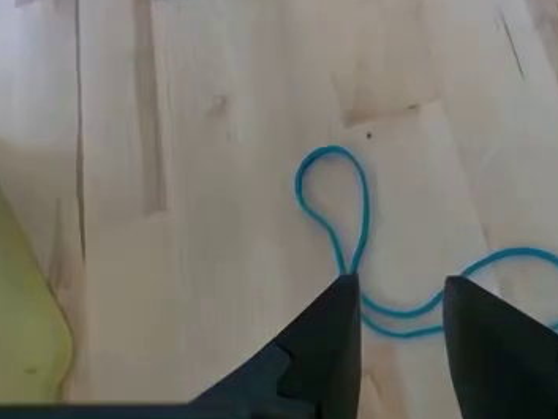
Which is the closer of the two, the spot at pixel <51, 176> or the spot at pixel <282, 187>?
The spot at pixel <282, 187>.
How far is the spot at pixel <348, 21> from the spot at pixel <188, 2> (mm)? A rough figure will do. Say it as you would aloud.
Ninety millimetres.
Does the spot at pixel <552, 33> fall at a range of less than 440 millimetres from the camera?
Yes.
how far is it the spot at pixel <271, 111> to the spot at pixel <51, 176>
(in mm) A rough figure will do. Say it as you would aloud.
One hundred eighteen millimetres.
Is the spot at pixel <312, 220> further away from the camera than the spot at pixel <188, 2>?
No.
